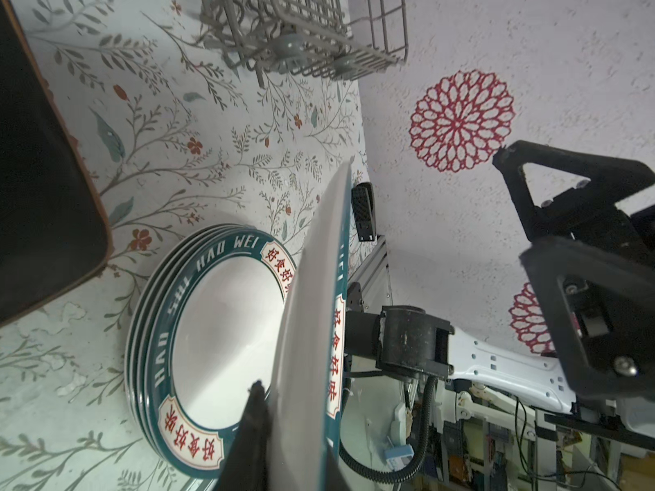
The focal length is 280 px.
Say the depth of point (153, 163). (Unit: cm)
That's 18.6 centimetres.

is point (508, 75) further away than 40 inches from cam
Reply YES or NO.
NO

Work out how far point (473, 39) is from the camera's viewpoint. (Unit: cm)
Depth: 53.4 centimetres.

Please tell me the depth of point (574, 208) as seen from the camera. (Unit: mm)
It's roughly 215 millimetres from the lens.

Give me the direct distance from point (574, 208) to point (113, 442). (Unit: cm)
Close to 34.0 centimetres.

